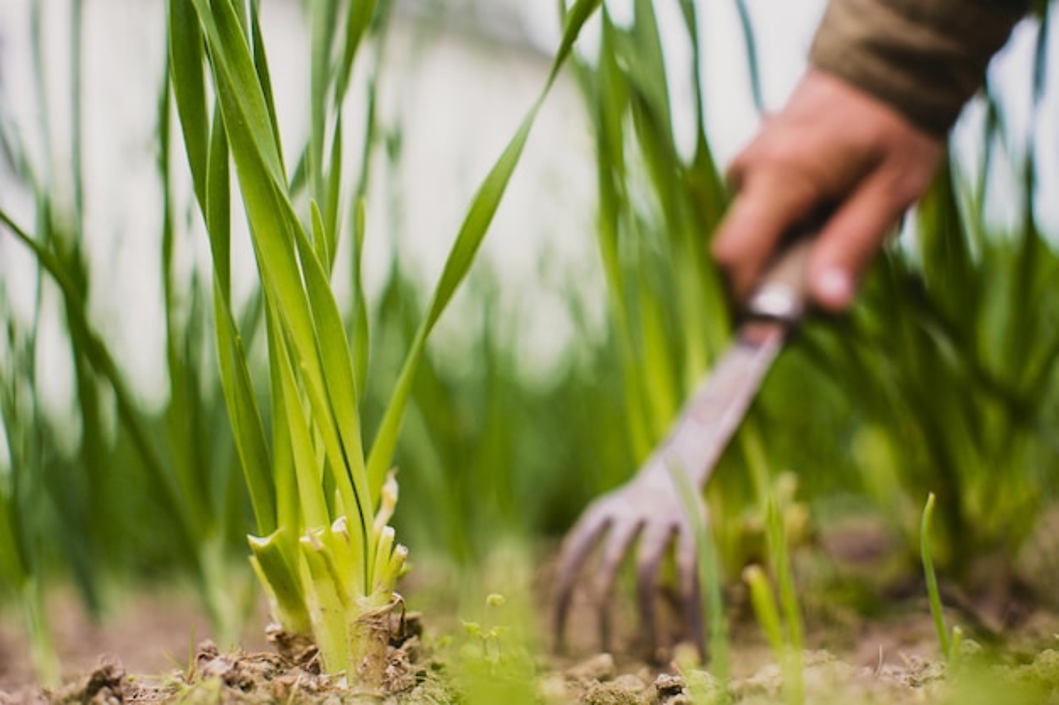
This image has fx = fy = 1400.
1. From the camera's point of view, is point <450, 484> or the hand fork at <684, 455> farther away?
point <450, 484>
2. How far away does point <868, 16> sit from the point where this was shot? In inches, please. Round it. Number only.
29
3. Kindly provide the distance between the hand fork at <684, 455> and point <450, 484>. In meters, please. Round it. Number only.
0.25
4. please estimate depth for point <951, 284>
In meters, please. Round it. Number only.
0.80
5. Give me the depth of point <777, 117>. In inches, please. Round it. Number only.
32
